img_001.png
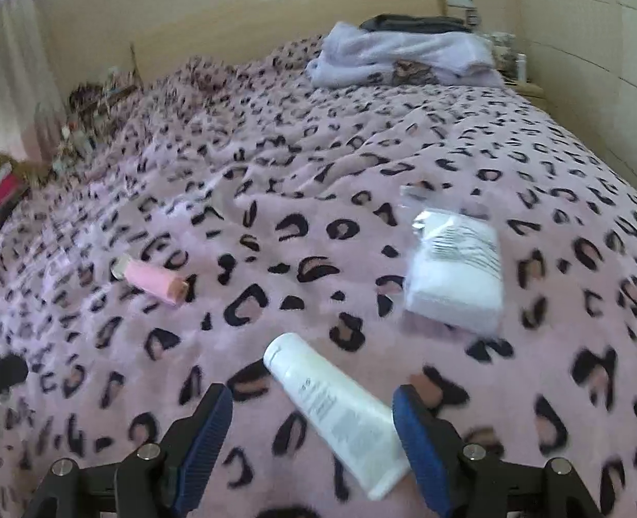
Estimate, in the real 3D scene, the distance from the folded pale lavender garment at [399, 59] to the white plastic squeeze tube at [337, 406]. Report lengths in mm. 823 mm
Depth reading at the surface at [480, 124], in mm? 451 mm
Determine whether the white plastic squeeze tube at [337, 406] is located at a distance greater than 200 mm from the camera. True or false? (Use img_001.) False
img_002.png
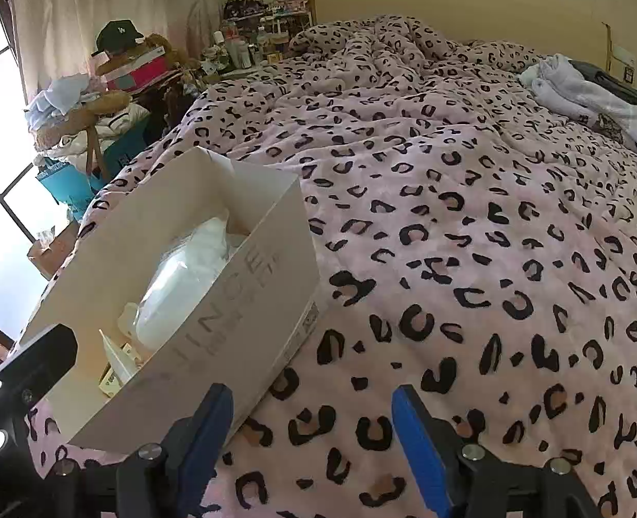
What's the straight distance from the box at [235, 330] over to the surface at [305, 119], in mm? 580 mm
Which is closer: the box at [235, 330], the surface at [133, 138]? The box at [235, 330]
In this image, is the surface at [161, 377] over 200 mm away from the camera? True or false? False
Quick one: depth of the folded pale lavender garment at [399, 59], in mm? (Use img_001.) 679 mm
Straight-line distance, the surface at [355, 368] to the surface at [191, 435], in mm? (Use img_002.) 213 mm
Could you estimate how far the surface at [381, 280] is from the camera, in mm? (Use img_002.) 325 mm
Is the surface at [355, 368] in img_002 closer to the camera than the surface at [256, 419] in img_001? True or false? False
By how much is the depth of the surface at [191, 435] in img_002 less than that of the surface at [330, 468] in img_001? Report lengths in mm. 64 mm
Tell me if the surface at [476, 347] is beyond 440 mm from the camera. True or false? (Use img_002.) False
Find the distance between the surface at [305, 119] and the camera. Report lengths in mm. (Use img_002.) 644 mm
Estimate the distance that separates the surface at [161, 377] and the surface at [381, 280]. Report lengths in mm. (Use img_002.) 239 mm
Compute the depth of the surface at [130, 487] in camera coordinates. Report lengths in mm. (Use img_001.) 50 mm
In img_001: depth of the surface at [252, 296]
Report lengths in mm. 240 mm
